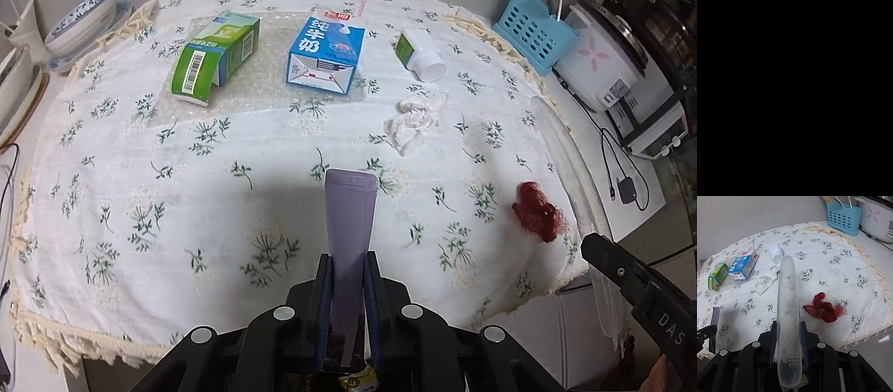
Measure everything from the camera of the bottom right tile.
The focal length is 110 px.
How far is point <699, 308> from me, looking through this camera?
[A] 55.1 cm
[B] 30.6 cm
[B]
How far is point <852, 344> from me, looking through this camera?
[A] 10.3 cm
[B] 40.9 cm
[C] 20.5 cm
[C]
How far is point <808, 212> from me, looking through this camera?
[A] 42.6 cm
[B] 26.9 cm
[A]
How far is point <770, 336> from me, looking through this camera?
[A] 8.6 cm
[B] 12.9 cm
[A]
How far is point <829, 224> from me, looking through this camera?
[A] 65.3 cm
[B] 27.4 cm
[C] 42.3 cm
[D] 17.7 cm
[C]
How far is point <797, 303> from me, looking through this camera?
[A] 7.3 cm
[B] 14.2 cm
[B]
